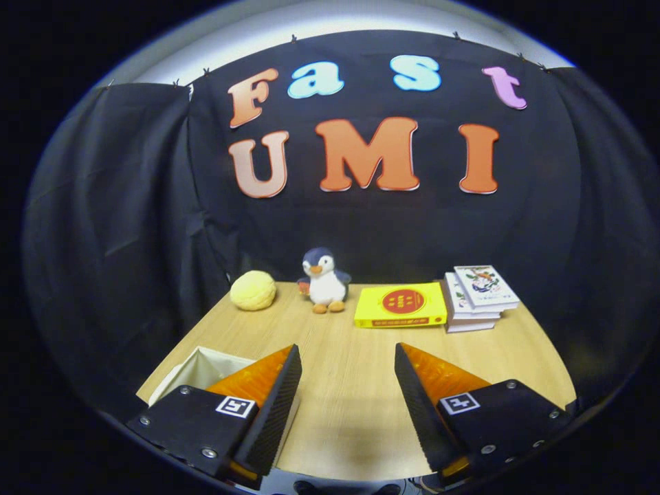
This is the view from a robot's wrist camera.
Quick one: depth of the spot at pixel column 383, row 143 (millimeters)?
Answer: 734 millimeters.
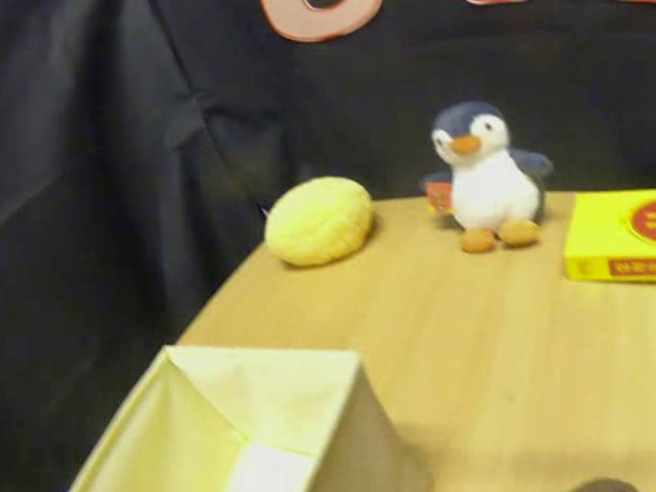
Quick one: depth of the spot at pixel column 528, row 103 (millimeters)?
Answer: 739 millimeters.
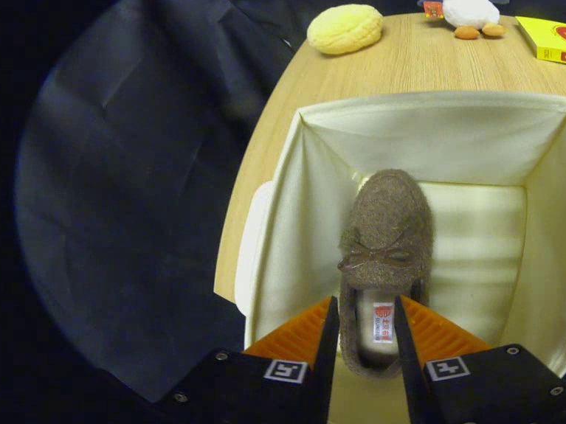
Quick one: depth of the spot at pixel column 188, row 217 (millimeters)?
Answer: 758 millimeters.
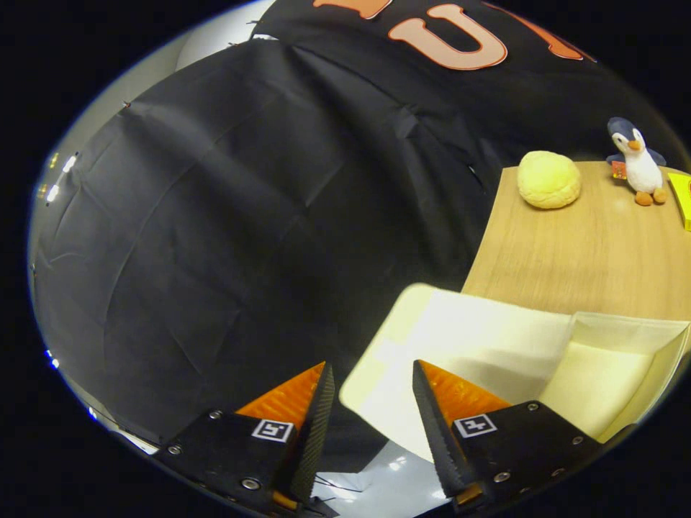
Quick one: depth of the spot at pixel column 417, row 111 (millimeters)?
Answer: 713 millimeters.
